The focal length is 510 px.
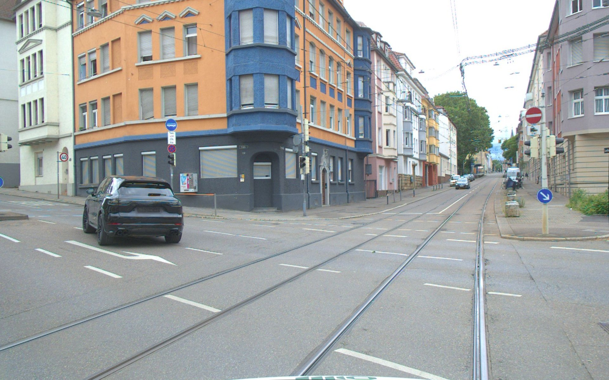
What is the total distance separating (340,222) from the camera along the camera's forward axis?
70.8ft

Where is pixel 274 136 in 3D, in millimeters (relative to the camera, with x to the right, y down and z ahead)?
(-1931, -2624, 27929)

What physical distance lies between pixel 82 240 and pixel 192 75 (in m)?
17.6

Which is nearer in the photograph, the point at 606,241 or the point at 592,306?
the point at 592,306

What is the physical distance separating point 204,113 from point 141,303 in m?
23.1

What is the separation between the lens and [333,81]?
38.4 meters

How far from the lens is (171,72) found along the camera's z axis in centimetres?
2997

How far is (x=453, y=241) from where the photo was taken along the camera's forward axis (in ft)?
46.7

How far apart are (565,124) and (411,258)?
95.0 feet

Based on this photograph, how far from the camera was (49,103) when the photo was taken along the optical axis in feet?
122

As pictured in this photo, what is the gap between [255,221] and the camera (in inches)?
896

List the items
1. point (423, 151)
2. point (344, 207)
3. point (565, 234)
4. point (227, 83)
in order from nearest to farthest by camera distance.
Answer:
point (565, 234) < point (227, 83) < point (344, 207) < point (423, 151)

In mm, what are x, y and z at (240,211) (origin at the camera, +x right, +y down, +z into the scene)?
(-3780, 1253, 27976)

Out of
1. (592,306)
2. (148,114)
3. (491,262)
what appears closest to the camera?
(592,306)

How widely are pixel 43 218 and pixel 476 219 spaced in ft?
57.9

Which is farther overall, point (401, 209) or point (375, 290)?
point (401, 209)

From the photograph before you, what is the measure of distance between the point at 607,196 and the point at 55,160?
35.6 m

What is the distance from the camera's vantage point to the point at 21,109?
40.5 m

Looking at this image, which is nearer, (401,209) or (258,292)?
(258,292)

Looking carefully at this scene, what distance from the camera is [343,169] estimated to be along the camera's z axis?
132ft

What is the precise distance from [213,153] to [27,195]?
55.0ft

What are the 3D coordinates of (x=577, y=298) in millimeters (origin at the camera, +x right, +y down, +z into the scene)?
(3687, 1468, 7055)

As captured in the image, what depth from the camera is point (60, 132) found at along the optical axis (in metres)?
37.5
